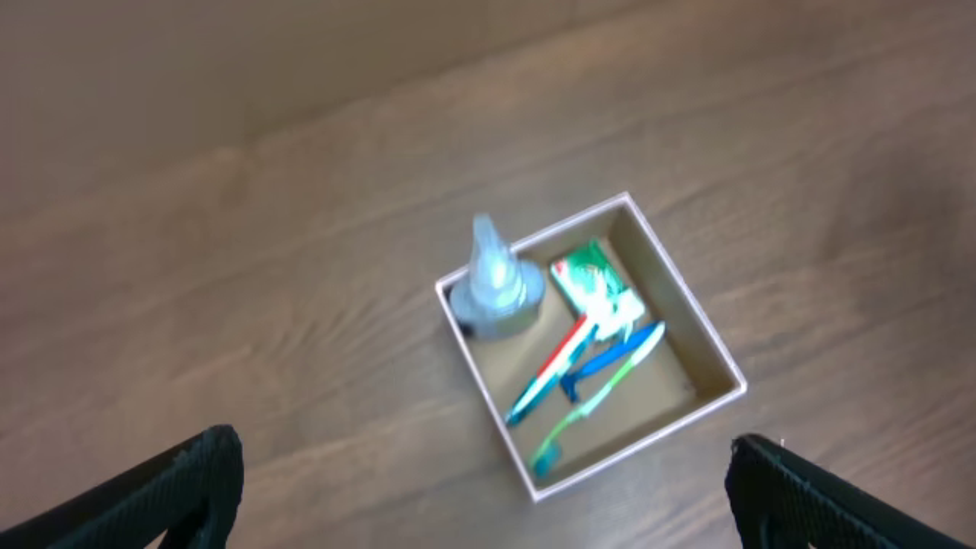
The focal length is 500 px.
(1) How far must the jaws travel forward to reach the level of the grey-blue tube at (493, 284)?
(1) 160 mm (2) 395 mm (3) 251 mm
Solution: 3
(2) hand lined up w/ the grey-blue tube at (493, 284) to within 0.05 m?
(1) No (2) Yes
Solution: 1
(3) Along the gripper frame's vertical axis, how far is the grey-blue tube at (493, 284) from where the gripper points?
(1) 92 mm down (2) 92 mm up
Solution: 1
